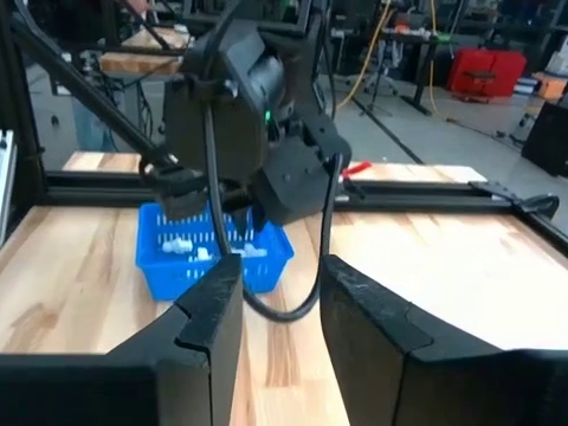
Camera-to-point at (544, 339) range in metres? Roughly is fine.
I'd say 0.4 m.
Of the point at (490, 326) and the point at (463, 85), is the latter farther from the camera?
Yep
Is the point at (434, 77) at less than 9 m from the camera?
Yep
Of the two, the point at (98, 62) and the point at (271, 38), which one is farther back?
I'd go with the point at (98, 62).
Please tell me the depth of the point at (378, 140) as seen from the camera. (Unit: metres) Roughly is fine.
I'd estimate 3.3 m.
